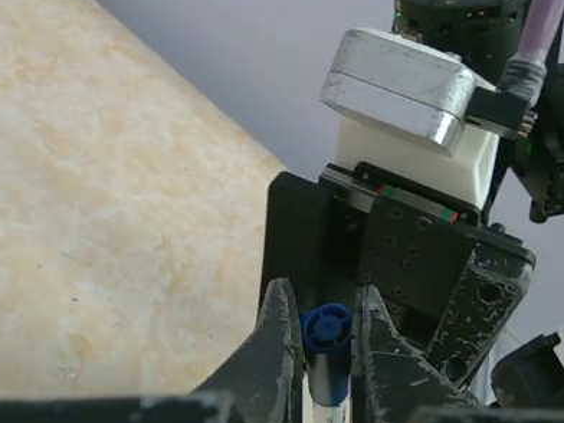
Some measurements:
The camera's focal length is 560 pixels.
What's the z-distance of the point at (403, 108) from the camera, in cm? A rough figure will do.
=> 16 centimeters.
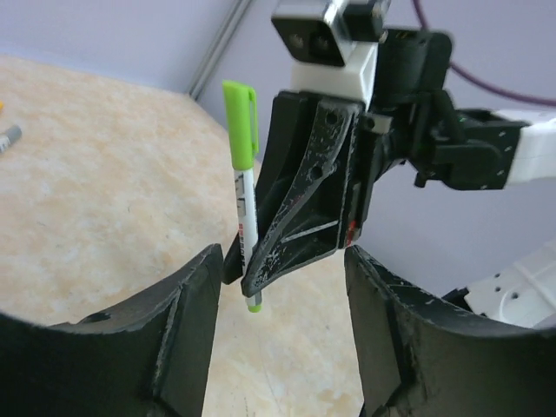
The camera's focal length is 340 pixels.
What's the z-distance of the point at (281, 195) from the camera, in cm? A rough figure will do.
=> 21 centimeters.
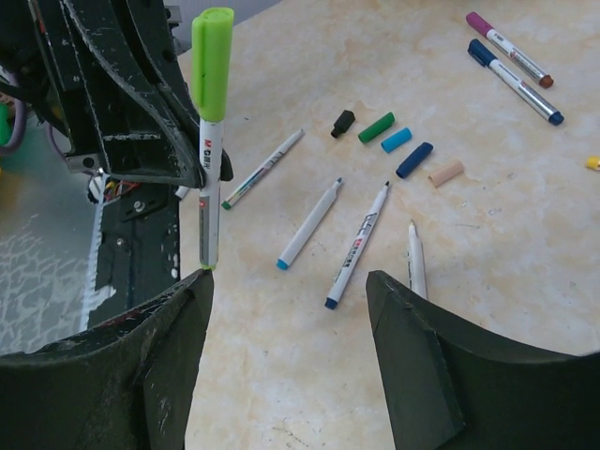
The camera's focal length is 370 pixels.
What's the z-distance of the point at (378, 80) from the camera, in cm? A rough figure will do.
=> 44 centimeters.
